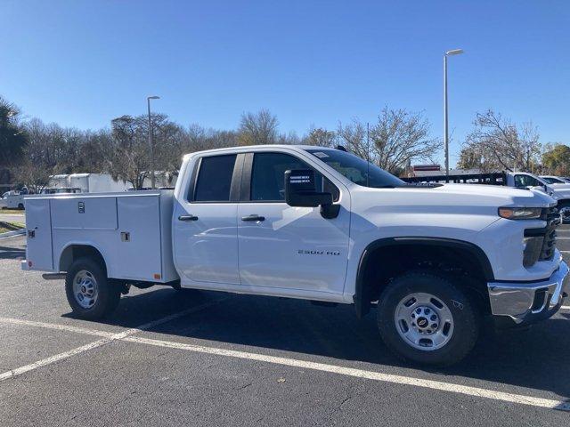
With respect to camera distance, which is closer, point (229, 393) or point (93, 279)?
point (229, 393)

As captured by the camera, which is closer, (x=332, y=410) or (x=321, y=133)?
(x=332, y=410)

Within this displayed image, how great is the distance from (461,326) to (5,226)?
2280 centimetres

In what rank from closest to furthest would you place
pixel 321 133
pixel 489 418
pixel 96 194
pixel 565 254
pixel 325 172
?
1. pixel 489 418
2. pixel 325 172
3. pixel 96 194
4. pixel 565 254
5. pixel 321 133

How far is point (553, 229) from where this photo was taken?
4.75 m

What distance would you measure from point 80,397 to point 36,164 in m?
54.7

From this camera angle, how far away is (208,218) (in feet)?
18.5

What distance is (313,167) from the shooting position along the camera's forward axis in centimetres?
525

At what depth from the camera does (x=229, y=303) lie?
24.5ft

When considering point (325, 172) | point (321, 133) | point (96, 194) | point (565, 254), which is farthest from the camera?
point (321, 133)

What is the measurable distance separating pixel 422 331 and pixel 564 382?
1.20 metres

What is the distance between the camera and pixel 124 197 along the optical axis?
6.20 m

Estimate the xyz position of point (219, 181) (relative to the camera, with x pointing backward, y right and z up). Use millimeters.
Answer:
(-5801, -740, 357)

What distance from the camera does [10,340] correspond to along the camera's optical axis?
235 inches

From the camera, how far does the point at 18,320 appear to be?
6.86 m

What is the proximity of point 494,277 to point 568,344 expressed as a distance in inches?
63.8

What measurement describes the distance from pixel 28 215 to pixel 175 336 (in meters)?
2.97

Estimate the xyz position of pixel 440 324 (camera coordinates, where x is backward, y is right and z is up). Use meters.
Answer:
(-4.60, 1.39, -0.99)

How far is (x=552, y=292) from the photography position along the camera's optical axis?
438 centimetres

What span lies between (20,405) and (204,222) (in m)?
2.43

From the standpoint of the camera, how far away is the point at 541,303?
14.1ft

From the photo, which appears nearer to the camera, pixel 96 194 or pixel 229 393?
pixel 229 393

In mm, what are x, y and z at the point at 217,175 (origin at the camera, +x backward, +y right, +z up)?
(-5844, -765, 431)
